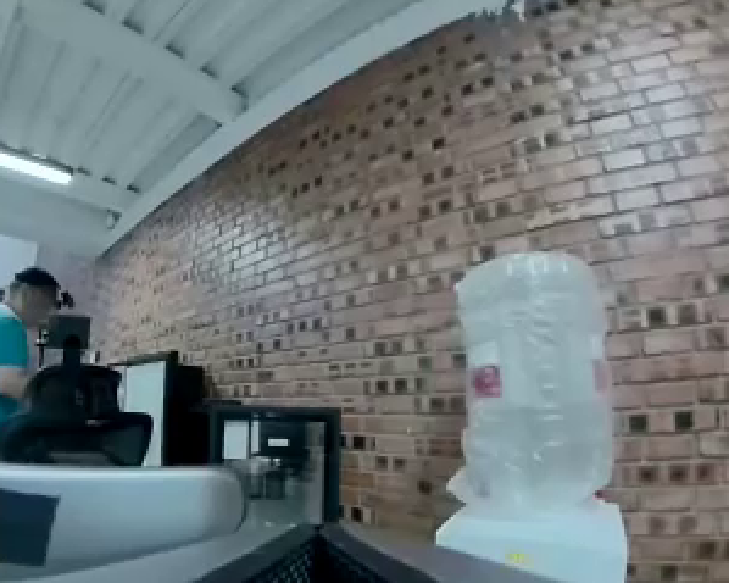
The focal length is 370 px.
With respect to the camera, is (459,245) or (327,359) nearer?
(459,245)

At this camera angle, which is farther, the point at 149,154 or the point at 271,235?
the point at 149,154

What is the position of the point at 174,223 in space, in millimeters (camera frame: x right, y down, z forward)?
(-1170, -455, 2133)

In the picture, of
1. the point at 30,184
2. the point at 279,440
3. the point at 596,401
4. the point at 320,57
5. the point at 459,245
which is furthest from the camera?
the point at 30,184

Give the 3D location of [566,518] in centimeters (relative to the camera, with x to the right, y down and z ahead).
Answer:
(33.2, 34.5, 48.6)

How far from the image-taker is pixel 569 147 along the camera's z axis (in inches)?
38.33

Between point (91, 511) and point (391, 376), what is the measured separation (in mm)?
1059

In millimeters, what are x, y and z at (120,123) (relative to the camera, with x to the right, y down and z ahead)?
(-1589, -1191, 2115)

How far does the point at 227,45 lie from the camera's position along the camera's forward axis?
1.755 metres

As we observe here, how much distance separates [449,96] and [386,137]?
0.264 meters

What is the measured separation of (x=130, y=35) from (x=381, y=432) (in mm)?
2119

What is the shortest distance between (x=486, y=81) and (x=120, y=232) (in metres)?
2.858

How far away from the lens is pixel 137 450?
35.58 inches

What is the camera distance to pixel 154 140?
92.16 inches

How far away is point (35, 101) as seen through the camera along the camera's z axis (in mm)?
1713

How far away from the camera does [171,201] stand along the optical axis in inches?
87.89

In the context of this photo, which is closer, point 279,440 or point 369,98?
point 279,440

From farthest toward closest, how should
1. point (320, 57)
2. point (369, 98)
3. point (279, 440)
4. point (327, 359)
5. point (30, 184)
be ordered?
point (30, 184)
point (320, 57)
point (369, 98)
point (327, 359)
point (279, 440)

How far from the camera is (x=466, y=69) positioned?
4.001 feet

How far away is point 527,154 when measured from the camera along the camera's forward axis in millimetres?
1036

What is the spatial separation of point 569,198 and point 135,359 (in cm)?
153.3

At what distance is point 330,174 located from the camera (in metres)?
1.450

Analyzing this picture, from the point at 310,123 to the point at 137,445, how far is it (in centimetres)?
145.7
